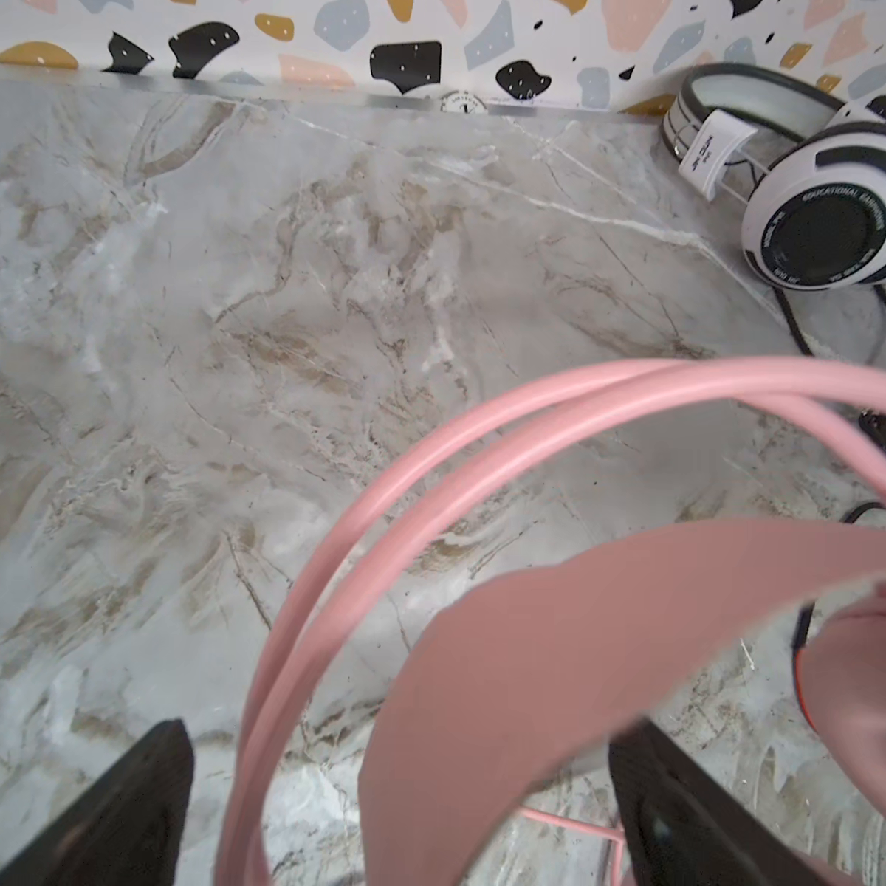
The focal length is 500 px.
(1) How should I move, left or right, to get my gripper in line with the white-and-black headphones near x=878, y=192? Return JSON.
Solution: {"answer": "right"}
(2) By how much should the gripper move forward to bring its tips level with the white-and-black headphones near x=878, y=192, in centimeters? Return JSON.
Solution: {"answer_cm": 28.2}
